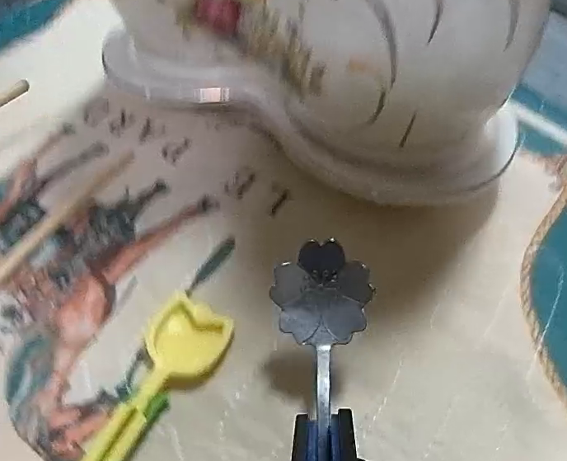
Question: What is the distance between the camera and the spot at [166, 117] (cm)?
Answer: 21.9 cm.

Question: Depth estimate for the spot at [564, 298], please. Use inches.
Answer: 6.6 in.

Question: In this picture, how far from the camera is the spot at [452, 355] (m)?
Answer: 0.155 m.

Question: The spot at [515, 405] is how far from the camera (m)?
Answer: 0.143 m.

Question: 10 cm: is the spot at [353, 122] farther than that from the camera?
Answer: Yes.

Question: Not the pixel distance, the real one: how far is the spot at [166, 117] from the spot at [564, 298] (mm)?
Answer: 180 mm.

